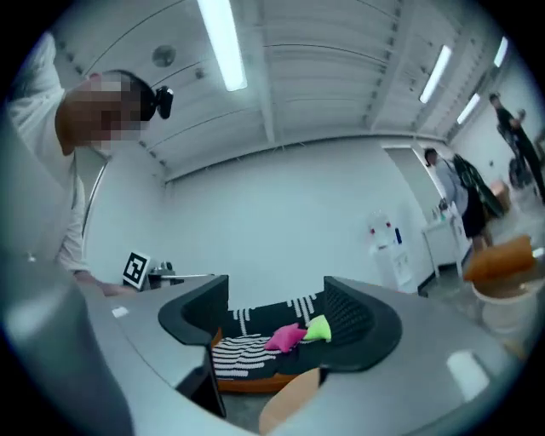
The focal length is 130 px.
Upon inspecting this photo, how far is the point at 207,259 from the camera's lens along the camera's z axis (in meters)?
1.441

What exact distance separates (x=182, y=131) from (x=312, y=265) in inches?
93.85

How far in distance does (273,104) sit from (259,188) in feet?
3.843

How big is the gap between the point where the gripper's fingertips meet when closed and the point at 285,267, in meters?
1.355

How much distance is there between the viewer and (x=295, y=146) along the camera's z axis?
197.3 cm

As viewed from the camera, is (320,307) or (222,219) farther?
(222,219)

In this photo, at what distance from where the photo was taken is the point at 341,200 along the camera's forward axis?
1576mm

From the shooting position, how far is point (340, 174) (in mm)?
1717

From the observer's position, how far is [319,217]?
4.992 ft

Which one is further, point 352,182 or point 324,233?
point 352,182

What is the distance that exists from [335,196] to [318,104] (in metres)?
1.384

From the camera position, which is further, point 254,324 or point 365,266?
point 365,266

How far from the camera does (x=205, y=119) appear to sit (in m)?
1.331

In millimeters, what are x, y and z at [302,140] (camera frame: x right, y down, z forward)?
(459, -1178, 1820)

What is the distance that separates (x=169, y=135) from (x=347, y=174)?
2.626 metres

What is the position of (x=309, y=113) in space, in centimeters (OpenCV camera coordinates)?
(54.2, -153.9, 159.3)

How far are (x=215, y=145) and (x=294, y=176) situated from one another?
130.9 cm

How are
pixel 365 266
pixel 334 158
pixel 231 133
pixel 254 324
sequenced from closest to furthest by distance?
pixel 254 324, pixel 365 266, pixel 231 133, pixel 334 158

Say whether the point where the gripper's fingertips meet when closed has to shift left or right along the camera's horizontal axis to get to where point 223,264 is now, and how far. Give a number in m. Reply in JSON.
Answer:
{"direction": "left", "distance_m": 0.582}

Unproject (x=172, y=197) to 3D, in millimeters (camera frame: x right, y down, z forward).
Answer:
(-1697, -318, 1825)

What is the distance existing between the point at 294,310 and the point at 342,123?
2871 millimetres

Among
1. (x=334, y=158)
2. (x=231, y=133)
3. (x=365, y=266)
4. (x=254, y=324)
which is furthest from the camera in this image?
(x=334, y=158)

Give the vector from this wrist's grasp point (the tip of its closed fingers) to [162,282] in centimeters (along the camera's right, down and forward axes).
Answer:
(-20.3, 7.3, 7.5)

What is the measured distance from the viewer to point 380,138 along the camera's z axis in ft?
6.626

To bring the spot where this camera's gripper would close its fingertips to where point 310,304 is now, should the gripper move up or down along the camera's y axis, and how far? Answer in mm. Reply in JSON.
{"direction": "down", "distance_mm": 846}

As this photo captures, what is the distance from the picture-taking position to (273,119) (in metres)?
1.600

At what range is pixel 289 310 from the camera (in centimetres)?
112.7
